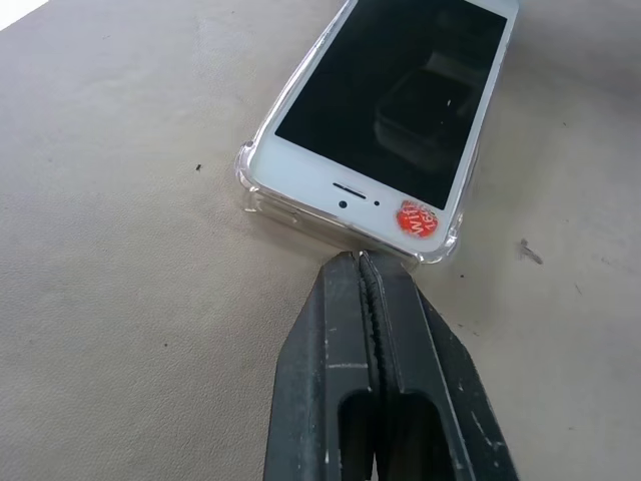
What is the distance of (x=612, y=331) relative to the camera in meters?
0.108

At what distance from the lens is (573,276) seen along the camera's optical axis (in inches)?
4.48

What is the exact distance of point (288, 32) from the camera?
0.136 meters

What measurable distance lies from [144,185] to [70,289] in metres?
0.031

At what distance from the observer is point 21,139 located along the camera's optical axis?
10.3 centimetres

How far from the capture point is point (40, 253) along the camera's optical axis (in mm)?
92

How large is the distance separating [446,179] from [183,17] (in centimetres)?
10.2

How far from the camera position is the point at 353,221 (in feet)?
0.331

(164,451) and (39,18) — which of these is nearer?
(164,451)

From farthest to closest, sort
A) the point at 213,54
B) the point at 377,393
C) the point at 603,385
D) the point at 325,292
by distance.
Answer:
the point at 213,54, the point at 603,385, the point at 325,292, the point at 377,393

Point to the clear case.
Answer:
(261, 204)

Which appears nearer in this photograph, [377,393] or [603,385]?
[377,393]

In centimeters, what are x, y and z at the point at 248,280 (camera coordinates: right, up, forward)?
(-1.8, -0.9, 9.8)

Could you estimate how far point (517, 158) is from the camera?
5.10 inches

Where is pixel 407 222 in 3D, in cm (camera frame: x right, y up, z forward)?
(2.3, 0.5, 10.4)

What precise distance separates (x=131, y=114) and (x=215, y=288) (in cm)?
5.9

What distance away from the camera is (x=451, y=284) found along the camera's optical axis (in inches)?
4.21

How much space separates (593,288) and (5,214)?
0.516 ft

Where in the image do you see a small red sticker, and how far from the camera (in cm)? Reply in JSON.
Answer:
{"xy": [417, 219], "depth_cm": 10.4}
